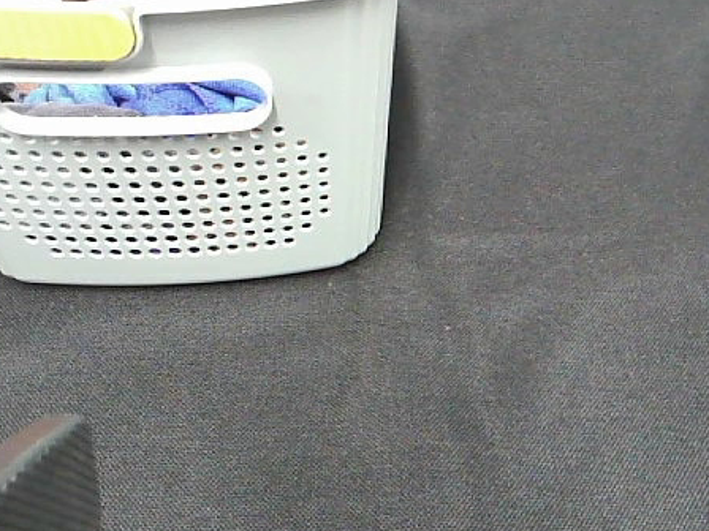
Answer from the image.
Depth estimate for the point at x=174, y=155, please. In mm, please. 377 millimeters
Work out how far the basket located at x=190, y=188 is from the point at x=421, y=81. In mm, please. 242 millimeters
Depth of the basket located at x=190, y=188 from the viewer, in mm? 394 millimeters
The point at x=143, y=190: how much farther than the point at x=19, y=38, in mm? 70 millimeters
